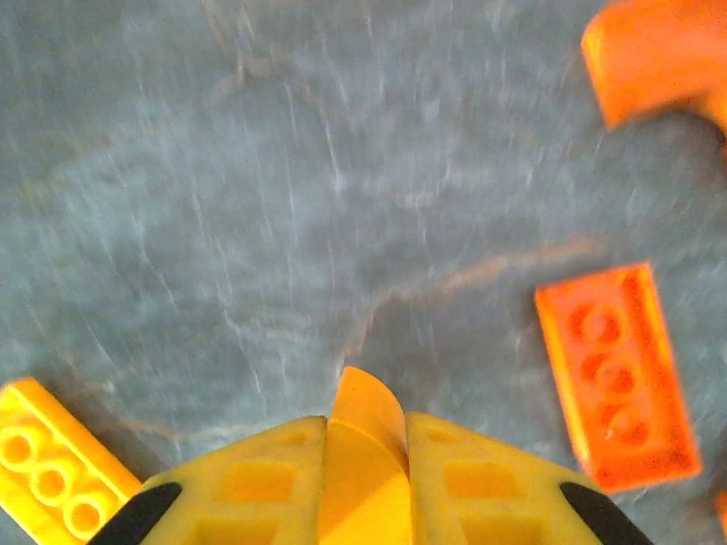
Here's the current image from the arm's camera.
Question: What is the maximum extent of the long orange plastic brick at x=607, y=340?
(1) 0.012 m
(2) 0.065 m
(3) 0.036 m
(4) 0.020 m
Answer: 2

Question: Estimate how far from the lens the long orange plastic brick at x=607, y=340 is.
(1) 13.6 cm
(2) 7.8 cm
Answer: 1

